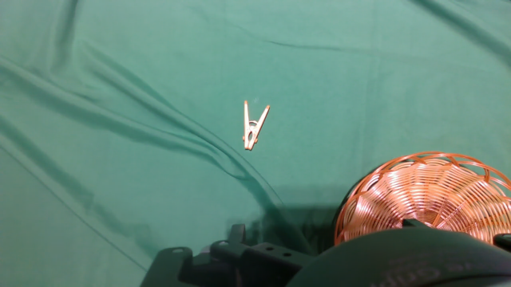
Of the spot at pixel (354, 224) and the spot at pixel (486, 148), the spot at pixel (354, 224) is higher.
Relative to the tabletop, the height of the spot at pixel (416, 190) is 16 mm.
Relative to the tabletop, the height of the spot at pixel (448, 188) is 16 mm.
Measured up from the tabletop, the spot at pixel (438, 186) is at 17 mm.
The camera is 422 mm above the tabletop.
